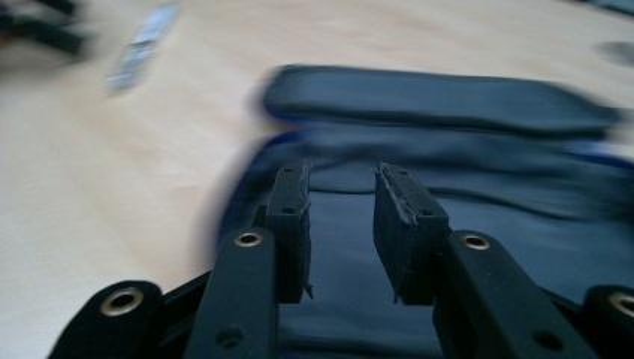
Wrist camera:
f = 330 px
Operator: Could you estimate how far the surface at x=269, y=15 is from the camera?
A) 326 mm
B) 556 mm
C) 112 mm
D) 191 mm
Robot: A) 326 mm
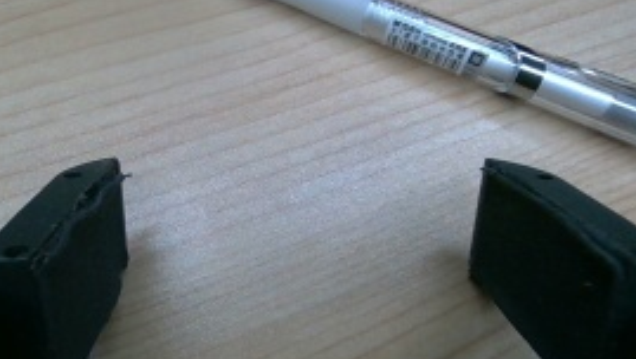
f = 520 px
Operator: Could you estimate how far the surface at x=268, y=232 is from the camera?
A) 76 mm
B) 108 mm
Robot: B) 108 mm
